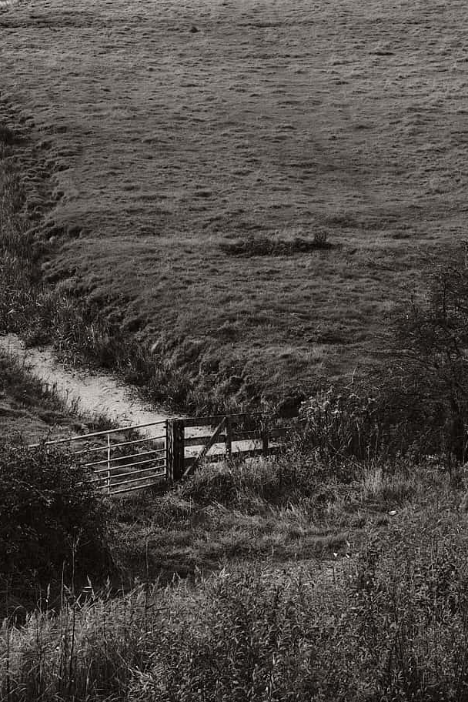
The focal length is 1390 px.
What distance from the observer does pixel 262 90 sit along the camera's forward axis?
203 feet

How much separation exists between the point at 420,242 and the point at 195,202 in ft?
27.3

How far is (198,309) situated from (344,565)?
1749 centimetres

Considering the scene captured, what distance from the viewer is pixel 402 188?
158 ft

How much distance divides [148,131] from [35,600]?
119 ft

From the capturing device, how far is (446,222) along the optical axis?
4463cm

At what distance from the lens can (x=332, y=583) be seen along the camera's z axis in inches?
742

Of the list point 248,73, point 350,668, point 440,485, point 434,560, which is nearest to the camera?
point 350,668

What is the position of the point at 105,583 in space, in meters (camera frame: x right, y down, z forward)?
(-1.99, 3.60, 21.32)

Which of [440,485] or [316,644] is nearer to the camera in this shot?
[316,644]

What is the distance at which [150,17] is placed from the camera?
7745 cm

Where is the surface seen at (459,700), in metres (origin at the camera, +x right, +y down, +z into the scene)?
(2.53, 3.92, 15.37)

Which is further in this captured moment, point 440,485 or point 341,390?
point 341,390

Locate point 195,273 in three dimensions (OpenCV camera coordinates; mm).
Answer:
(-1107, -2180, 39758)

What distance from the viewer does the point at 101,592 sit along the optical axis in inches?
835

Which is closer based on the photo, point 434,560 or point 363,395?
point 434,560

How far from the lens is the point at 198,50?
2743 inches

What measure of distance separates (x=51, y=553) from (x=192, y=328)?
14995mm

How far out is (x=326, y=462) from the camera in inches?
1071

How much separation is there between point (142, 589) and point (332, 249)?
24.2m

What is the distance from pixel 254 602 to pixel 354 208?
30.7m

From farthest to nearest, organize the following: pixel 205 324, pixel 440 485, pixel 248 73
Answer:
pixel 248 73, pixel 205 324, pixel 440 485

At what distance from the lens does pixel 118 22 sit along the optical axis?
76398 millimetres
